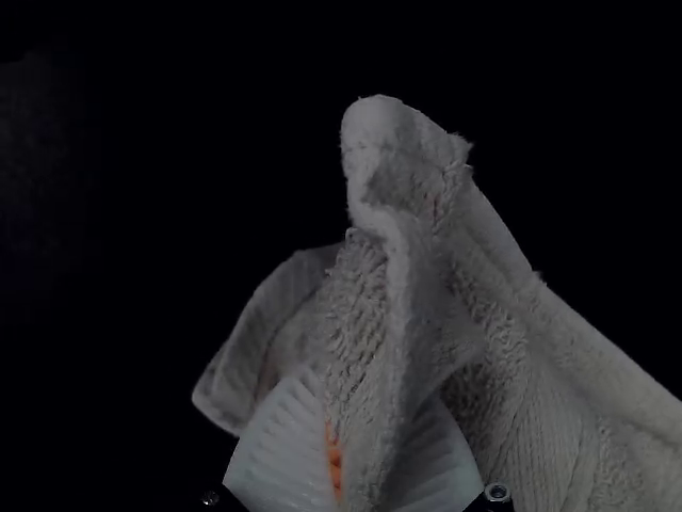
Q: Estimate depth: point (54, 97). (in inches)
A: about 11.0 in
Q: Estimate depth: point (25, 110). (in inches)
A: about 10.8 in
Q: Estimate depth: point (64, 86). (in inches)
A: about 11.1 in
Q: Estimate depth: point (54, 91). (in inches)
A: about 11.1 in
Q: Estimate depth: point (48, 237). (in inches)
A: about 9.4 in
